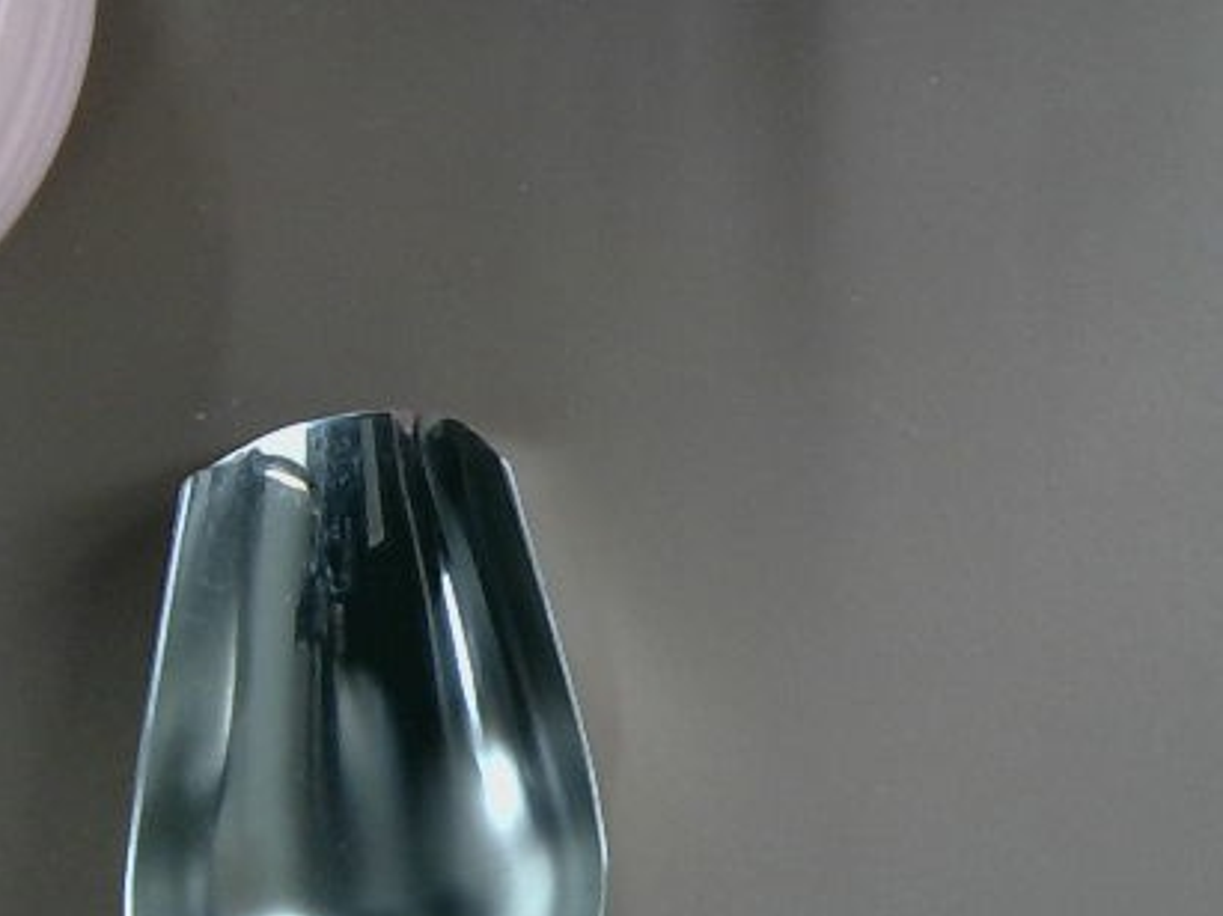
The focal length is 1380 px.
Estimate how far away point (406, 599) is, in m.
0.294
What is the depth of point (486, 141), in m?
0.309
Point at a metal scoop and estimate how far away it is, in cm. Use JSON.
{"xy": [364, 890], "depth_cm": 28.8}
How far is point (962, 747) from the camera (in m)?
0.320
